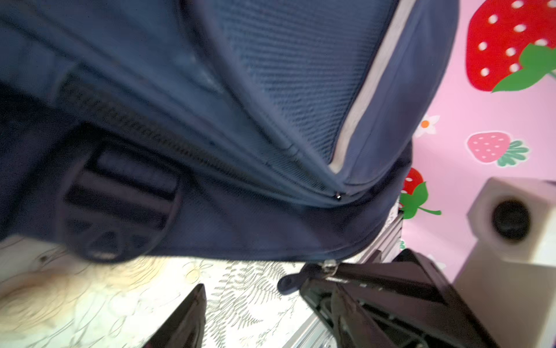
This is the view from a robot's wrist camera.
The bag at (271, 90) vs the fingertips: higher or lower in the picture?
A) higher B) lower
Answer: A)
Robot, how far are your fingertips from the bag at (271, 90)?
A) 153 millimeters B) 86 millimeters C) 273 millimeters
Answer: B)
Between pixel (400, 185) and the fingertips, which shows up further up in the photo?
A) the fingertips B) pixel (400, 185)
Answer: B)
